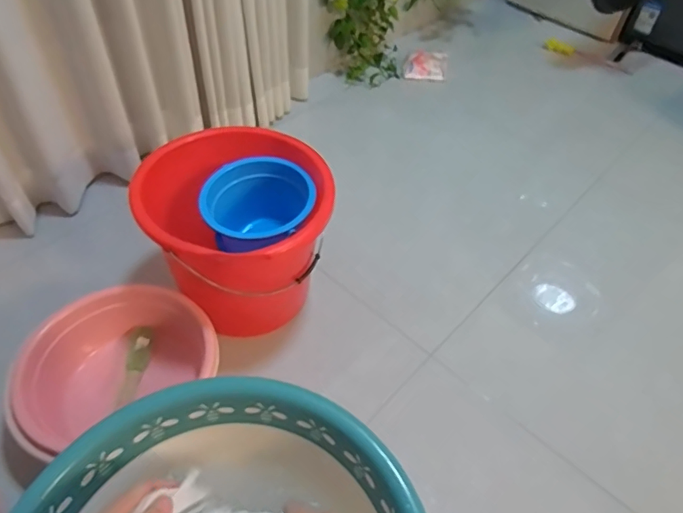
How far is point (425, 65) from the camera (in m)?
1.685
